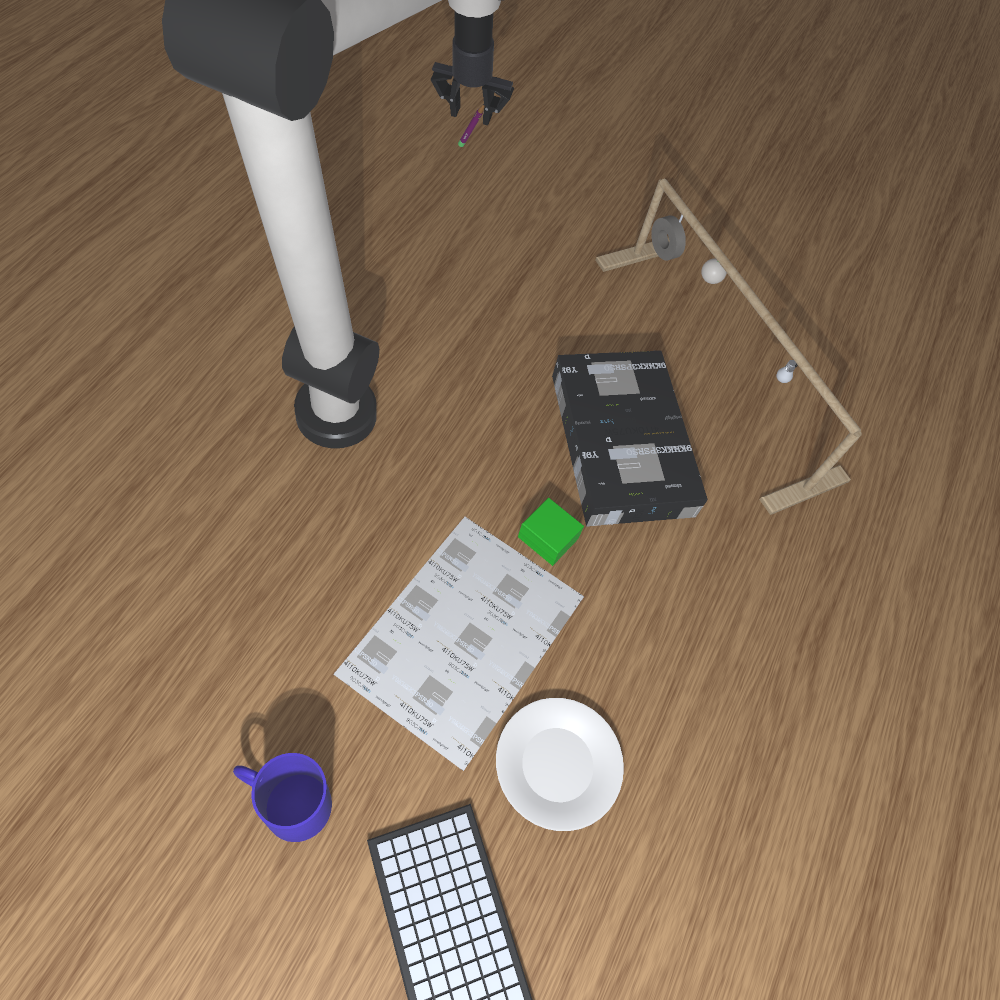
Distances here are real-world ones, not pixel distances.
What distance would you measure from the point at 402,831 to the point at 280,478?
52.5cm

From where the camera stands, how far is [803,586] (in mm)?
1226

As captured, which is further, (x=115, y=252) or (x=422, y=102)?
(x=422, y=102)

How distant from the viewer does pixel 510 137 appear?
5.390ft

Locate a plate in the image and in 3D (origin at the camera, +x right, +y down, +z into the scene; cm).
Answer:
(559,764), at (7.6, 33.8, 105.1)

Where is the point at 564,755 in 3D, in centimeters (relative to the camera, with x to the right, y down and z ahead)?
(8.3, 32.9, 105.7)

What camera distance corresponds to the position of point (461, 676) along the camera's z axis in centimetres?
109.5

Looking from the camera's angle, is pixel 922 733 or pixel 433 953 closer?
pixel 433 953

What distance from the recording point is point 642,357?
4.364ft

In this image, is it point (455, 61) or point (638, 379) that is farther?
point (638, 379)

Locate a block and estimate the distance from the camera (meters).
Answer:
[550,531], 1.167 meters

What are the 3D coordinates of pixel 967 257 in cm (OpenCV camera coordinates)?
(93.1, -48.3, 163.6)

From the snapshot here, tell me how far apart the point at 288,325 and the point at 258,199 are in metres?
0.537

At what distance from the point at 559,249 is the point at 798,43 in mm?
957

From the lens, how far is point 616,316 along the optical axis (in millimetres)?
1443

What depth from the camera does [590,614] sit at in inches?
45.73

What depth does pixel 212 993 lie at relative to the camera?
35.06 inches

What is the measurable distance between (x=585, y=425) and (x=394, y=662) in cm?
45.4

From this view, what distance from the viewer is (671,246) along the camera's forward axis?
1.382 m
